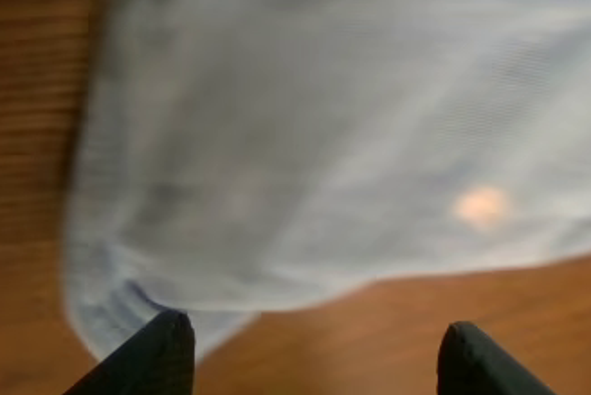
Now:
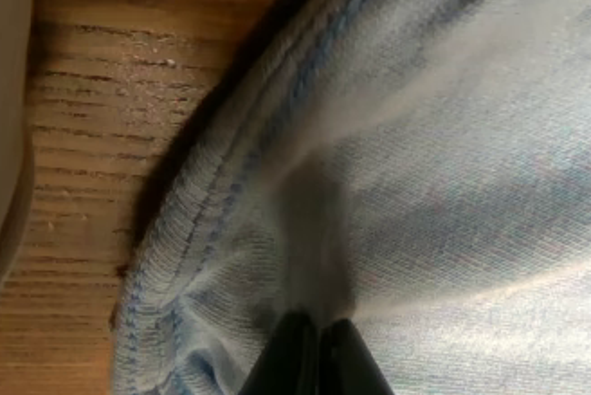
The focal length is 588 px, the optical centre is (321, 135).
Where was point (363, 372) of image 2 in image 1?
on the gripper
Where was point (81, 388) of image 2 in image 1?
out of view
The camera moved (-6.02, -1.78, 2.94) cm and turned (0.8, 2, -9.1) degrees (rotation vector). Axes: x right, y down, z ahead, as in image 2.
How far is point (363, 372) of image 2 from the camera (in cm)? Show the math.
Same point in image 1: it moves with the camera, so can't triangulate
Depth by eye: about 7.2 cm
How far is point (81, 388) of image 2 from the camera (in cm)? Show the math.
Same point in image 1: out of view, so can't triangulate
Depth by eye: about 13.3 cm
